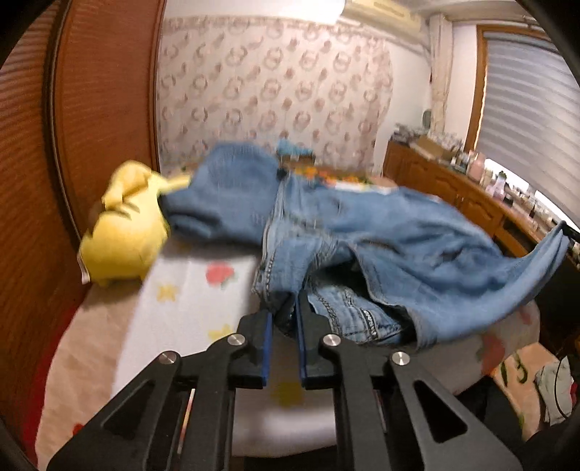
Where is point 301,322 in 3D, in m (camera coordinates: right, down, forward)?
(0.007, 0.035, 0.092)

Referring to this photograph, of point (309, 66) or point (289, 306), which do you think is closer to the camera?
point (289, 306)

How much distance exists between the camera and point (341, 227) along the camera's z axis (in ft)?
1.05

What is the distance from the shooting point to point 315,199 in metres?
0.39

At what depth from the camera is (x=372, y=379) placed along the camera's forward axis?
0.06 meters

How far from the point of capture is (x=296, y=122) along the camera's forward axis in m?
1.96

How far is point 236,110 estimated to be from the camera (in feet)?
5.94

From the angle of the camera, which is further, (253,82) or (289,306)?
(253,82)

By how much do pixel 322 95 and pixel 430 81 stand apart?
1.35m

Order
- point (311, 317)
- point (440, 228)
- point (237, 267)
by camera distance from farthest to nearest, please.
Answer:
point (440, 228) → point (237, 267) → point (311, 317)

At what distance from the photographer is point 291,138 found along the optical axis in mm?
2054

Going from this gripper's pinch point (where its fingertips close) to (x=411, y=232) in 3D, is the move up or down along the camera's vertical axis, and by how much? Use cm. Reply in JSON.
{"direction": "up", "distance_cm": 4.9}

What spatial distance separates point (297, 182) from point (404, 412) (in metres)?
0.39

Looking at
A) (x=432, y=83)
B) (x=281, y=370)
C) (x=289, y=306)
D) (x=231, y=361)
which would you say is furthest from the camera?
(x=432, y=83)

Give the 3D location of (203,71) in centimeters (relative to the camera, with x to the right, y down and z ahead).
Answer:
(-75.0, -157.5, 152.0)

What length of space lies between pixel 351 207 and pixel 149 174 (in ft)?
1.82

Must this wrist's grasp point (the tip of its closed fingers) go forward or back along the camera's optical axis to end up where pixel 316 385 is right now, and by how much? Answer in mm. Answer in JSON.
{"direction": "back", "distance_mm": 67}

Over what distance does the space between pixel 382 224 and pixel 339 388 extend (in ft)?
1.05

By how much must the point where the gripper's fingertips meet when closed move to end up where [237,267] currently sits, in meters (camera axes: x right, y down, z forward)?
(-0.057, -0.004, 0.134)

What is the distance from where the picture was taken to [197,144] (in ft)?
6.36

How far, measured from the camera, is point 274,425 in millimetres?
127

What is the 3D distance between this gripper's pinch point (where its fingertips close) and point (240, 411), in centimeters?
10.1

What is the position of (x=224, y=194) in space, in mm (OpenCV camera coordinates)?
(-86, -68, 310)

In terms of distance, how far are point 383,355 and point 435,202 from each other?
575 mm

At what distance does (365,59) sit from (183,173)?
2042 millimetres

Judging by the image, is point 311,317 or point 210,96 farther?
point 210,96

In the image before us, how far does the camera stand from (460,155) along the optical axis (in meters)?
1.49
